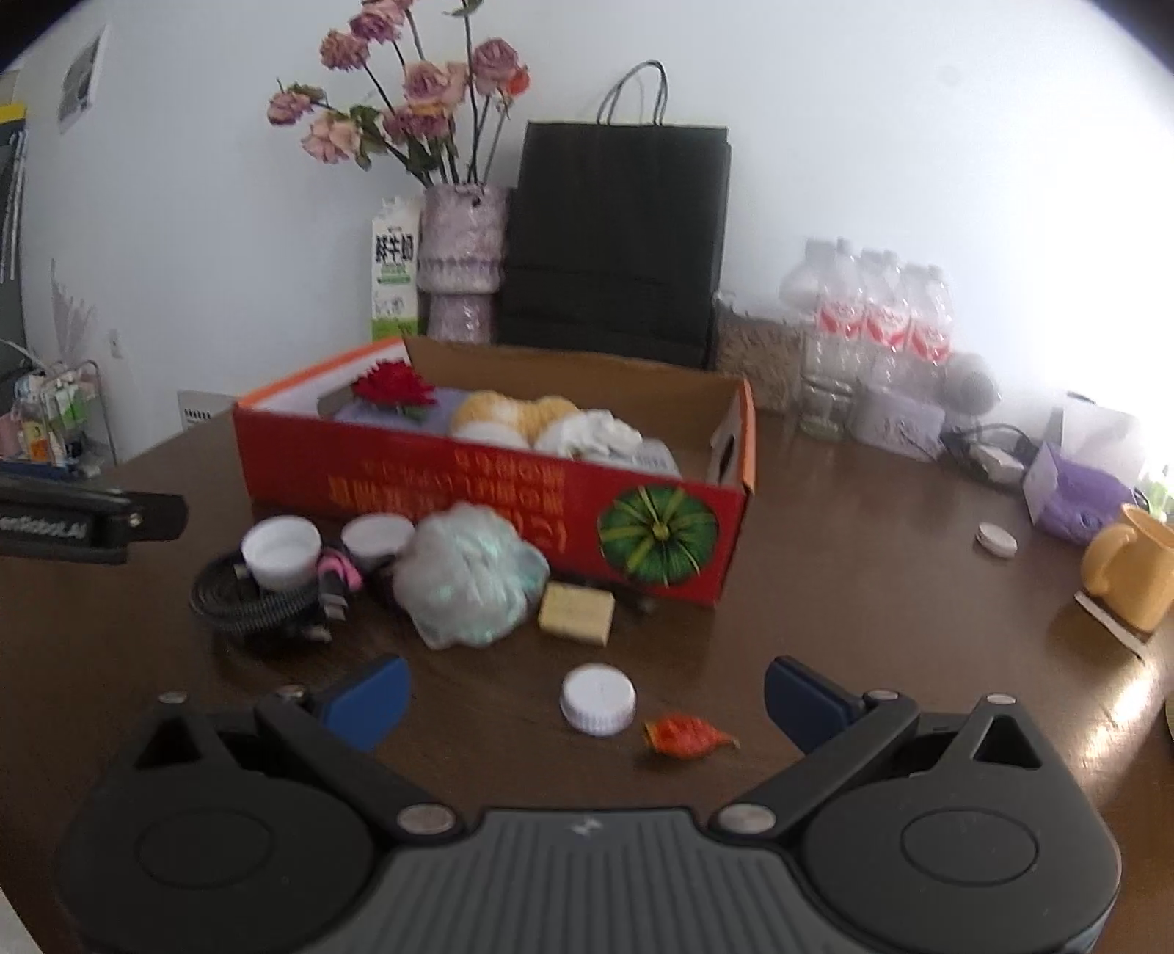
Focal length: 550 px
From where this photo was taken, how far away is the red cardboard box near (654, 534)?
27.0 centimetres
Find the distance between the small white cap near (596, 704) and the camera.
21.2 centimetres
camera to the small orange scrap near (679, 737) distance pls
19.6 centimetres
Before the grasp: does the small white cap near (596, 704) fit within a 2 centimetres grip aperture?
no
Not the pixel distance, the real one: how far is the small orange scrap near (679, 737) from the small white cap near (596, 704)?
3.6 centimetres
